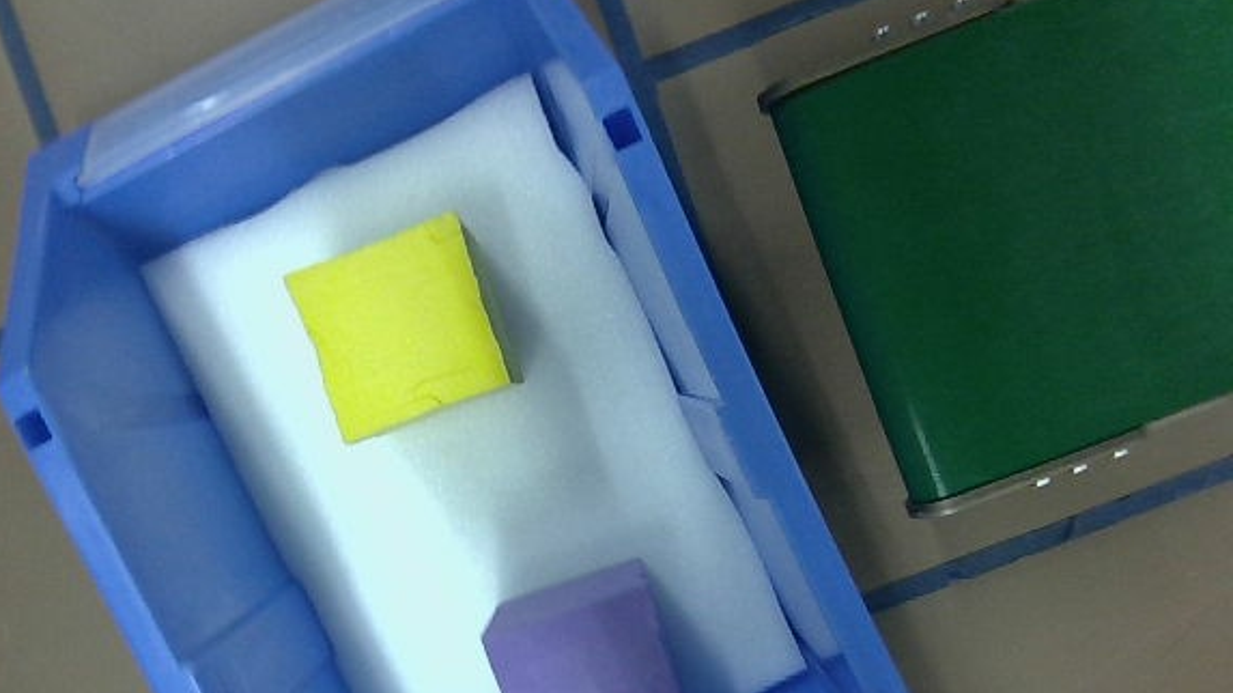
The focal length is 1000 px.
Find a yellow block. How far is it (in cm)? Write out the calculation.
Position in the image: (394, 315)
Endpoints: (370, 246), (431, 409)
Size in the image = sqrt((431 - 370)**2 + (409 - 246)**2) = 174 px
True size ~ 5.7 cm
Depth = focal length * true size / size in the image = 1000 * 5.7 / 174 = 32.8 cm
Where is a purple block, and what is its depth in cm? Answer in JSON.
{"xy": [575, 648], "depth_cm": 33.6}
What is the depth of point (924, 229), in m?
0.34
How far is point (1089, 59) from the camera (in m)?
0.33
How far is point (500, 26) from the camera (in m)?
0.35
